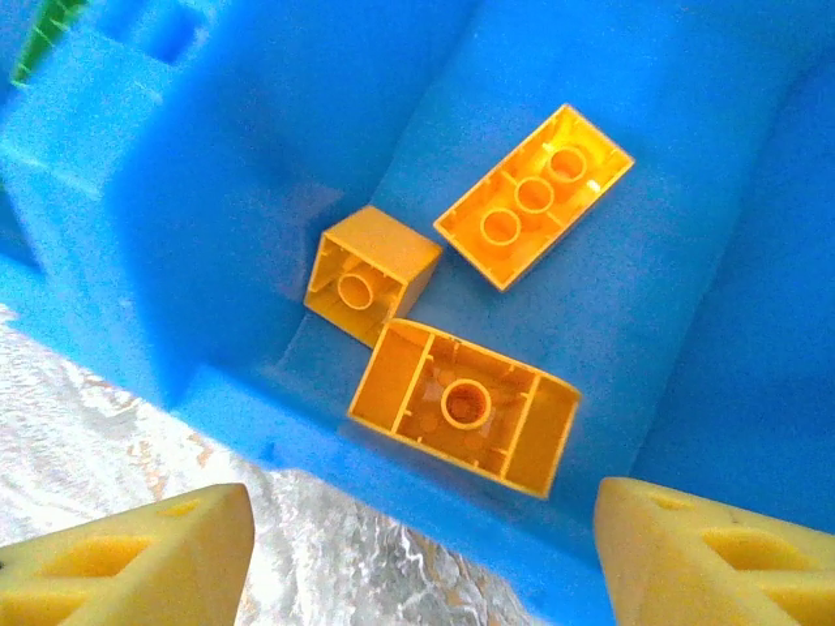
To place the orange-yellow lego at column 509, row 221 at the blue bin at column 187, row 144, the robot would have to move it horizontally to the left in the image.
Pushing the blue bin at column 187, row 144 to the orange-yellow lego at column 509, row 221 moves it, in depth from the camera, farther
